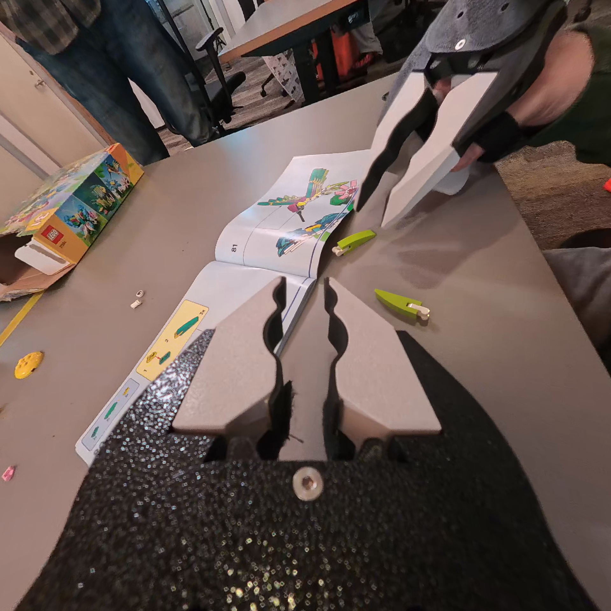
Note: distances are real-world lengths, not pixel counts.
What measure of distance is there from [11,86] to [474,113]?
5.27 m

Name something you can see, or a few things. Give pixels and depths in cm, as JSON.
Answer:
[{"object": "open picture booklet", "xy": [264, 251], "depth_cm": 24.1}, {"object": "grey table", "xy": [495, 330], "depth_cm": 15.0}, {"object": "colourful box", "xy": [71, 211], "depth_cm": 39.3}]

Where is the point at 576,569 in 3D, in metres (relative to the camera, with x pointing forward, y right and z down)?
(0.096, 0.101, 0.099)

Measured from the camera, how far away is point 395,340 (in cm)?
9.1

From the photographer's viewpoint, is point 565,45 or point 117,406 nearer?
point 565,45

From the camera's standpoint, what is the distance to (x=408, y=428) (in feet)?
0.21

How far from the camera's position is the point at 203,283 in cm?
25.8

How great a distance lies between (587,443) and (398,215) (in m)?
0.16

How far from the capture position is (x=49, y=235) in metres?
0.36

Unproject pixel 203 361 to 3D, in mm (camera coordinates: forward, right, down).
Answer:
(82, -33, 18)

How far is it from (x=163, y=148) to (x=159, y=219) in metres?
1.10

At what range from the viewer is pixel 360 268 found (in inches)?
8.23

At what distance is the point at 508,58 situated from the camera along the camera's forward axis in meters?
0.14

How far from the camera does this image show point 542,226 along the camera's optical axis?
922 millimetres

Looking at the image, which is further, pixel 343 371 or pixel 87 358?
pixel 87 358

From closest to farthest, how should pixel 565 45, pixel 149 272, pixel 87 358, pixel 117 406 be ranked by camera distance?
pixel 565 45 < pixel 117 406 < pixel 87 358 < pixel 149 272

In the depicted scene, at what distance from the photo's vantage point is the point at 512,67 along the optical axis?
5.61 inches

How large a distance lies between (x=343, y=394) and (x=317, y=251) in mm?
159
